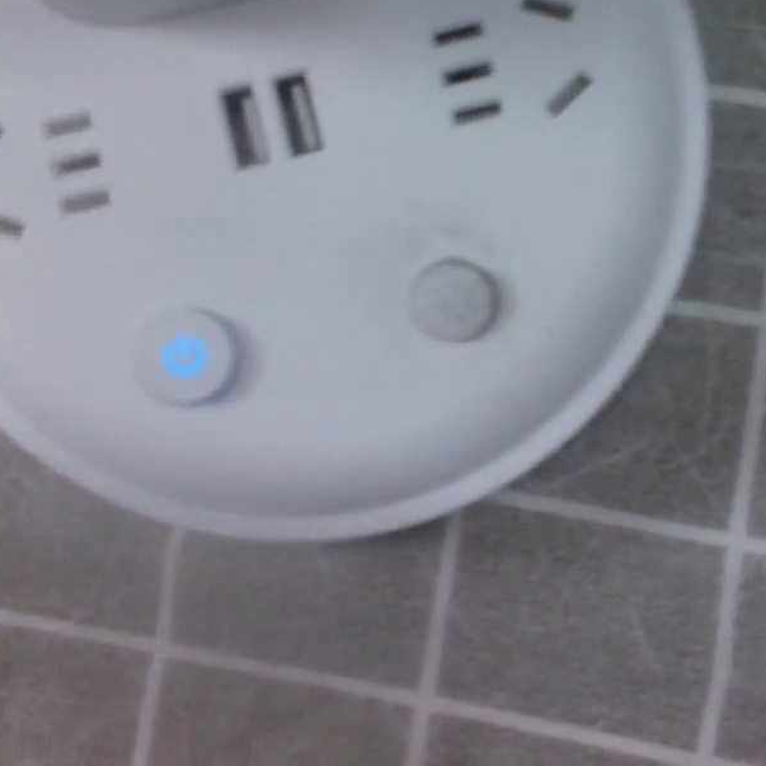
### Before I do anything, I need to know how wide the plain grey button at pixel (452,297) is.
1.3 centimeters.

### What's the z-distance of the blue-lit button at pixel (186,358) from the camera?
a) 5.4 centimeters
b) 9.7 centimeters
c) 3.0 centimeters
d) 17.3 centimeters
d

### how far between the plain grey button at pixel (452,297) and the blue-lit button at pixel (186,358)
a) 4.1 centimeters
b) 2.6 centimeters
a

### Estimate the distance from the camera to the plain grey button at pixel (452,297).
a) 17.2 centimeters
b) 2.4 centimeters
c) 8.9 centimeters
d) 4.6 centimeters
a

